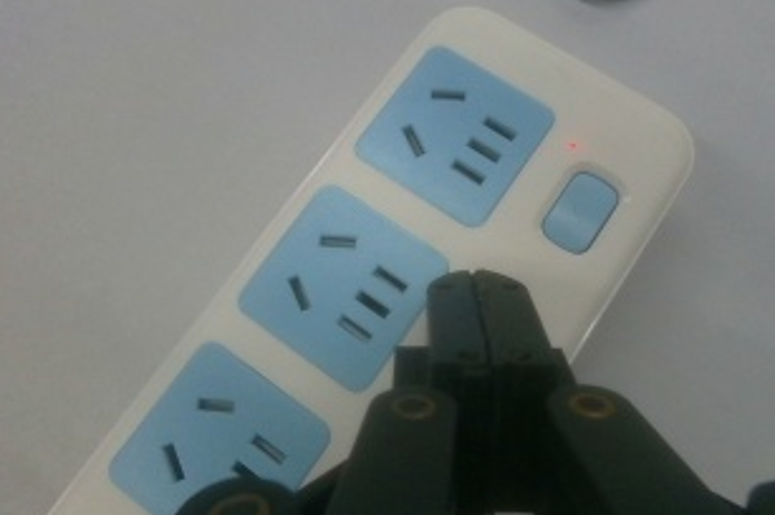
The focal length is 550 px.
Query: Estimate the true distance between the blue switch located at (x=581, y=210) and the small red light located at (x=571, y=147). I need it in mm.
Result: 15 millimeters
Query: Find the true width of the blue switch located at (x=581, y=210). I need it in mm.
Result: 11 millimeters
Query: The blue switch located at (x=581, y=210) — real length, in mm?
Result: 17 millimeters
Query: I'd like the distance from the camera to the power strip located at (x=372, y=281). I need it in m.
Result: 0.115 meters
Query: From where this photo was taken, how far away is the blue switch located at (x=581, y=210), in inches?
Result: 4.6 inches
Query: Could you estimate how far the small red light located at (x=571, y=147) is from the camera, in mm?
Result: 120 millimeters
